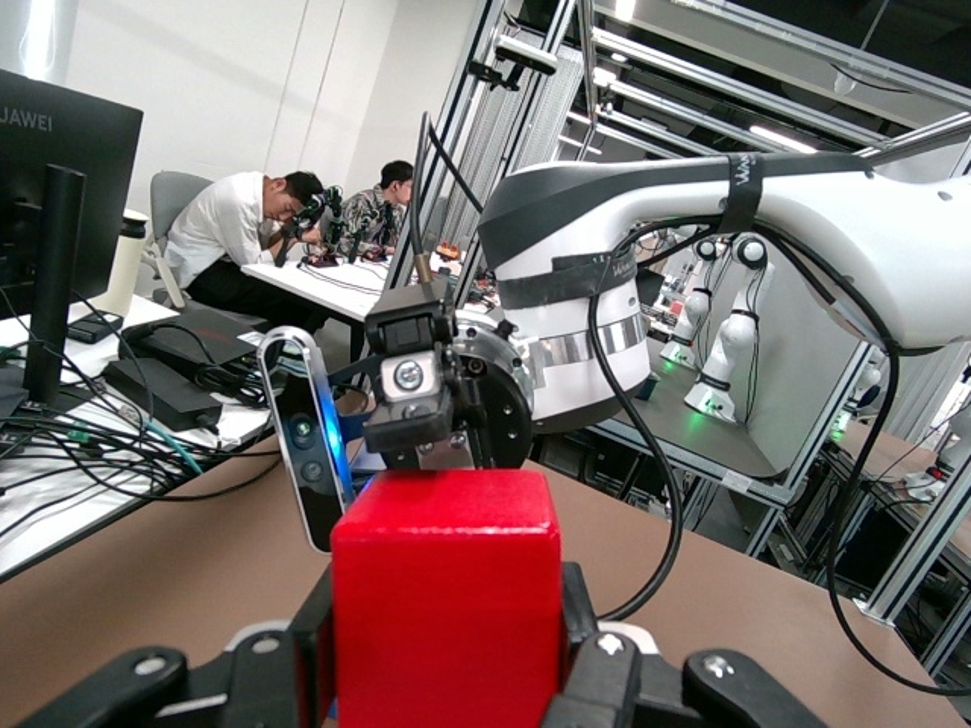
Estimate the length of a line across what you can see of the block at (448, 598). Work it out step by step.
True span: about 4.7 cm
Opposite edges: (333, 598), (562, 598)
Apparent span = 562 - 333 = 229 px
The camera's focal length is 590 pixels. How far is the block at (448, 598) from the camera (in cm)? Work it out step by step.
Depth = focal length * true span / apparent span = 590 * 4.7 / 229 = 12.1 cm
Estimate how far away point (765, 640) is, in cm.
93.7
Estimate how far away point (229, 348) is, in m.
1.087
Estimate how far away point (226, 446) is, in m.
0.894
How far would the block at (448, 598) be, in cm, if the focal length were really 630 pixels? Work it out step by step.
Depth = focal length * true span / apparent span = 630 * 4.7 / 229 = 12.9 cm
